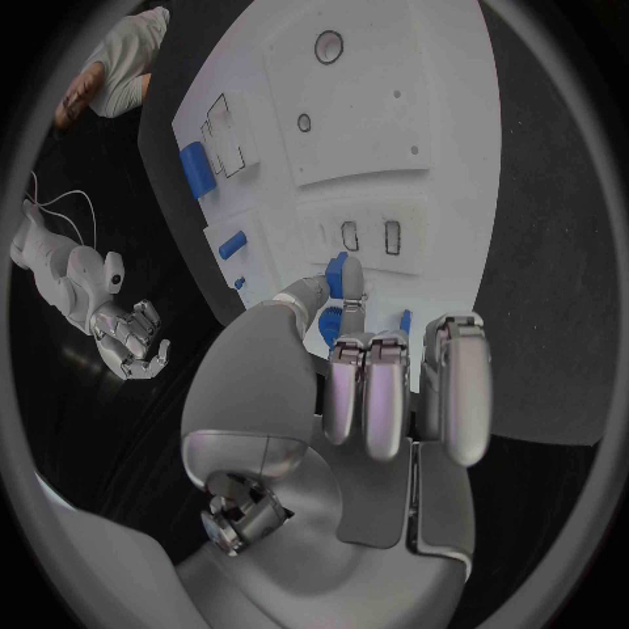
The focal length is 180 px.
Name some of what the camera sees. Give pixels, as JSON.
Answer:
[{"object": "small blue peg", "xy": [338, 278]}]

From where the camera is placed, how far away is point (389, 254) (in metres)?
0.134

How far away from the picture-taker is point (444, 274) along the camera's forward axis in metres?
0.122

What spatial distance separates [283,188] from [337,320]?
0.126 meters

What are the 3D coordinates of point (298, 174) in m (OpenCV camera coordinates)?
(-0.016, -0.097, 0.134)

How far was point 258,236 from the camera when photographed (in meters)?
0.198

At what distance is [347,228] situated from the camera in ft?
0.462

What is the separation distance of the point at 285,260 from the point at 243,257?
0.220 ft

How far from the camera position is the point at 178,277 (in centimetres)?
50.3

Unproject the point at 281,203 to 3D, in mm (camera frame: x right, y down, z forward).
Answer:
(-36, -92, 168)

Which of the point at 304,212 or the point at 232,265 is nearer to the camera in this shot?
the point at 304,212

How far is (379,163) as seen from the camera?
9.9cm

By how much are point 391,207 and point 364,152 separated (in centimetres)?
3.6

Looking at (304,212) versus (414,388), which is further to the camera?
(414,388)

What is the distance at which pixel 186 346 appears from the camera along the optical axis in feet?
2.123

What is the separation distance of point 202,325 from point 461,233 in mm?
802

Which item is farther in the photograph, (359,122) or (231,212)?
(231,212)

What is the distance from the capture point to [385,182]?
0.111m
